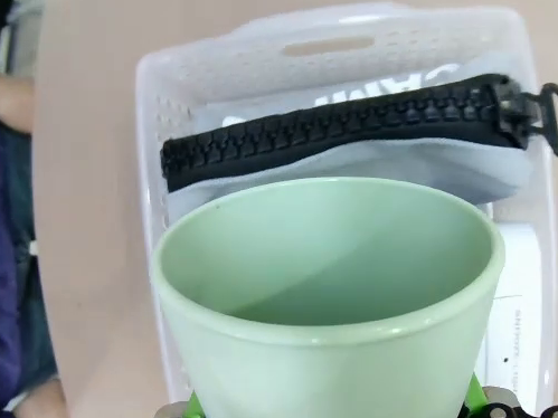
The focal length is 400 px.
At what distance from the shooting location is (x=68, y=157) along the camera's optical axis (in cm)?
32.1

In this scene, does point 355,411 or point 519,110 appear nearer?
point 355,411

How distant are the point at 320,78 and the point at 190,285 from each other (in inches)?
7.42

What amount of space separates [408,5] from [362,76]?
0.243 feet

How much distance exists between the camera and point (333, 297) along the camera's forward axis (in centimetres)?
13.2

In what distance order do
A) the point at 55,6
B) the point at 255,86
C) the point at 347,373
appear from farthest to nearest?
the point at 55,6, the point at 255,86, the point at 347,373

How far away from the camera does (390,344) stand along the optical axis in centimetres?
6.0

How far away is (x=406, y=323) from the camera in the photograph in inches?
2.33

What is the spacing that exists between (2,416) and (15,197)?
0.788 feet

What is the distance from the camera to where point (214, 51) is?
0.214 m

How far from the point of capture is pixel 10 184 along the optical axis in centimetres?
35.8

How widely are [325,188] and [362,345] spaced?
0.234ft

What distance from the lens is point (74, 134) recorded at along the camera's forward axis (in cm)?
32.0

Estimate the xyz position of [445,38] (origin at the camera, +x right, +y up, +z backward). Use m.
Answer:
(0.093, 0.100, -0.205)

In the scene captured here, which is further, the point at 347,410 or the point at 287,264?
the point at 287,264

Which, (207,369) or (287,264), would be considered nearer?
(207,369)

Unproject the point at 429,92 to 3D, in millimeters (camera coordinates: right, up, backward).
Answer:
(63, 51, -160)

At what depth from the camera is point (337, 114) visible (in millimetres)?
171

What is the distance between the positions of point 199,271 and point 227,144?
0.087m

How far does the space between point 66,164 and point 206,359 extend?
309 mm

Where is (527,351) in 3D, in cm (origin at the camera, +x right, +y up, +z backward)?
(12.3, -6.9, -16.5)

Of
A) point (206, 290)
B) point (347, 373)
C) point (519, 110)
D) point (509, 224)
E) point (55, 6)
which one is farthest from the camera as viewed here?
point (55, 6)

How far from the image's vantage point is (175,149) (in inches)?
7.56
